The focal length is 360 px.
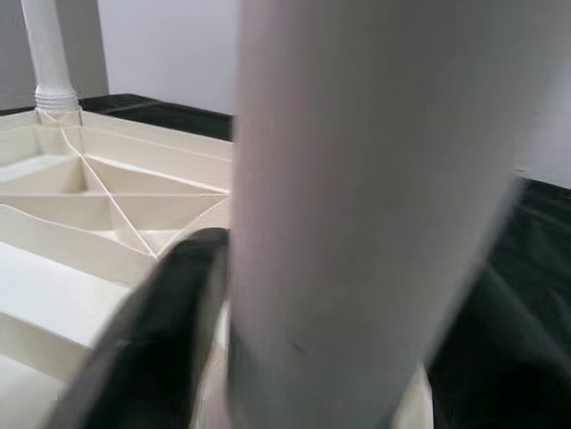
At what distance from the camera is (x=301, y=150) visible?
51 mm

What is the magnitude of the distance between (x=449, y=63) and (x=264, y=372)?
2.16 inches

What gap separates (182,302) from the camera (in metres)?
0.063

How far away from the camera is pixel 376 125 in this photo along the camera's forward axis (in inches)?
1.78

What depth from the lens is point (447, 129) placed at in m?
0.045

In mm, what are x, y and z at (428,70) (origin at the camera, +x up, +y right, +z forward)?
(17, 17, 43)

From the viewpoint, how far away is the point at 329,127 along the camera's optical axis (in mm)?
48

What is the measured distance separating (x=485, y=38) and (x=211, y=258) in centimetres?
5.9

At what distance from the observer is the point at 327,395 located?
0.060m

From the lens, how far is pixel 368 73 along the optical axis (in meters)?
0.044

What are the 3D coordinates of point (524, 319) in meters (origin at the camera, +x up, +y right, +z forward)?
(-0.020, 0.044, 0.064)

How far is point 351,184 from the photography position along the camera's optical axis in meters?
0.049

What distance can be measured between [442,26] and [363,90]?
0.011 metres

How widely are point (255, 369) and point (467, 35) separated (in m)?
0.060

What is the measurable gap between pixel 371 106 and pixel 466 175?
17 mm

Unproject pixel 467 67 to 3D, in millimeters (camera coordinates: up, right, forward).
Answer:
(17, 22, 43)

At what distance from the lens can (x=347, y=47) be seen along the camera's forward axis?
4.4 cm
